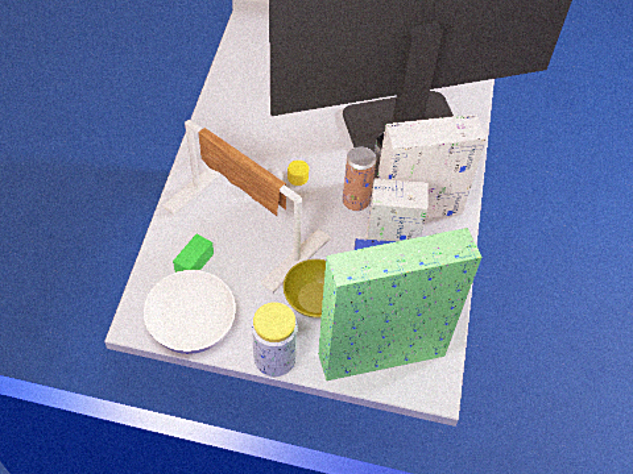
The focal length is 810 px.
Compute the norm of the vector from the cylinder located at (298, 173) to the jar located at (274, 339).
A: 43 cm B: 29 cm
A
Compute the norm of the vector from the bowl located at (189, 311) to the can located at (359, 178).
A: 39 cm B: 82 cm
A
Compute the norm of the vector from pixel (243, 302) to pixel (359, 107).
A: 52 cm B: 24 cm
A
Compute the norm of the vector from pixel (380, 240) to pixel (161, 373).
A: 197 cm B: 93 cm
B
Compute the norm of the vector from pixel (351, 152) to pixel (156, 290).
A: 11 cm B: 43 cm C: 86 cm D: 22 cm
B
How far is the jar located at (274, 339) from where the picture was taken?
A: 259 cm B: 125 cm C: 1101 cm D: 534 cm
B
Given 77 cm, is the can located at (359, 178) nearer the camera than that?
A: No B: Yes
A
